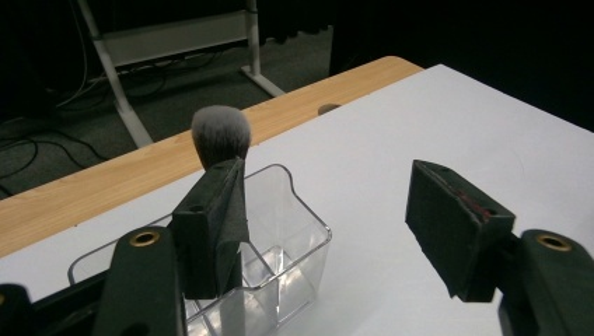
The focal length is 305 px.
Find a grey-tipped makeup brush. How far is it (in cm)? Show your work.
Position in the image: (220, 132)
Edge pixels: (193, 142), (248, 126)
Span in pixels = sqrt((248 - 193)^2 + (142 - 126)^2) = 57 px
Actual span: about 2.9 cm
Depth = focal length * actual span / span in pixels = 305 * 2.9 / 57 = 15.5 cm
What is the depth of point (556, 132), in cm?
41.8
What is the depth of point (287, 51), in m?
2.184
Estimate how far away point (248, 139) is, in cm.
16.1
